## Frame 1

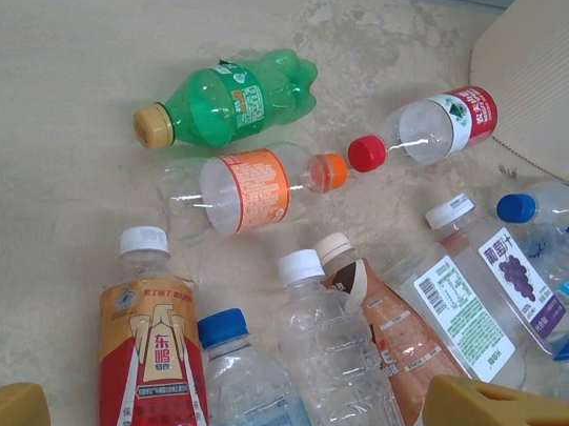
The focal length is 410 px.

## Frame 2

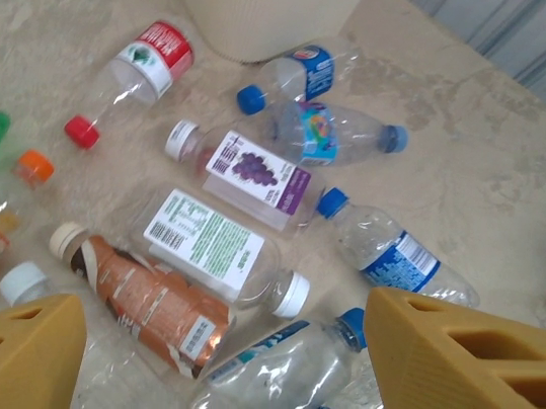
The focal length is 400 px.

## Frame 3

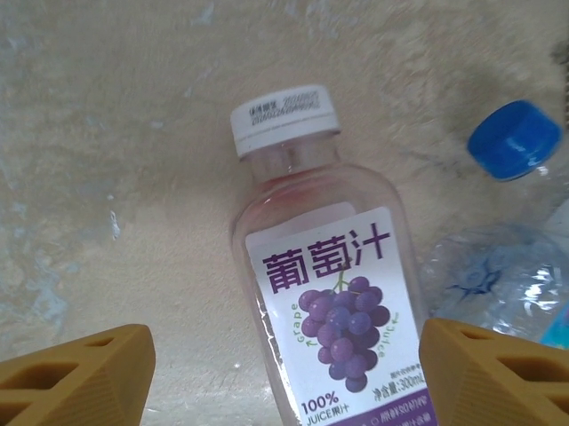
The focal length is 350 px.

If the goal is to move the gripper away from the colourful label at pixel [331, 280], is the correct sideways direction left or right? left
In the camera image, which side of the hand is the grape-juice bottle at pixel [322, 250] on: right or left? right
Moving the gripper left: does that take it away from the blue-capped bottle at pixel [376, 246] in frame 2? Yes.
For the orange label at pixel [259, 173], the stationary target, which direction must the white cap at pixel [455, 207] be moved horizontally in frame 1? left
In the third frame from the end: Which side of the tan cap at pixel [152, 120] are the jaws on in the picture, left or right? right
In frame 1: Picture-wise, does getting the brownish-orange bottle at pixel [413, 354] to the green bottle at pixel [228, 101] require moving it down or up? up
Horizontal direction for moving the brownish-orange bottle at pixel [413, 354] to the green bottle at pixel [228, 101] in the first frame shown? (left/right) left
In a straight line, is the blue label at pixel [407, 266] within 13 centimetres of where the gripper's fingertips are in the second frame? No.
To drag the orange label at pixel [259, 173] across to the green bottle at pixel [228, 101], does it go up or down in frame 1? up
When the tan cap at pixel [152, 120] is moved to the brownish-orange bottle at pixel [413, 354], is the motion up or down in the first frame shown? down
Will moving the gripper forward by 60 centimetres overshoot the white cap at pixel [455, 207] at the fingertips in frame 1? Yes.
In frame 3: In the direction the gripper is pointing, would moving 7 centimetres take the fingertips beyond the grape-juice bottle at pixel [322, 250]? Yes.
